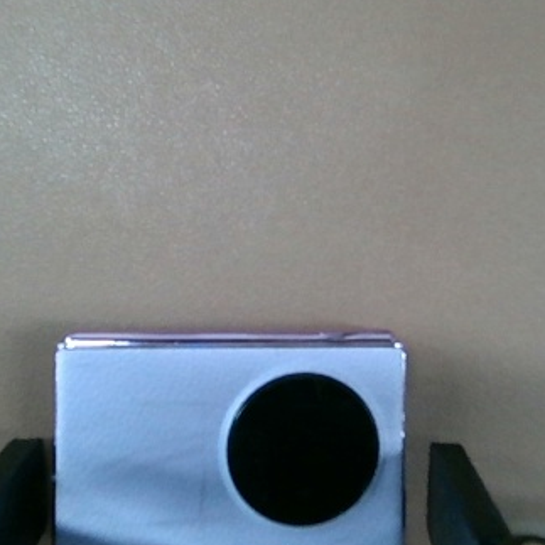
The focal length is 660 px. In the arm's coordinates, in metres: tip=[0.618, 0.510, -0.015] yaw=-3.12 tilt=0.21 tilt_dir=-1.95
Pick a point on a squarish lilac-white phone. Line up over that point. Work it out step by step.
Squarish lilac-white phone: at (147, 454)
Going straight down, the gripper lands at: (243, 459)
Gap right in the image ≈ -0.021 m
Gap up in the image ≈ 0.009 m
Image right, in the arm's axes = (cos(yaw), sin(yaw)) = (cos(-3.12), sin(-3.12)) = (-1.000, -0.022)
Image up, in the arm's axes = (-sin(yaw), cos(yaw)) = (0.022, -1.000)
Move = gap right × image right + gap up × image up = -0.021 × (-1.000, -0.022) + 0.009 × (0.022, -1.000) = (0.021, -0.009) m
Goal = tip + move = (0.618, 0.510) + (0.021, -0.009) = (0.639, 0.501) m
Distance to move = √(0.021² + (-0.009)²) = 0.023 m
Lined up to begin with (within 0.02 m)? 0.023 ≥ 0.02, so no
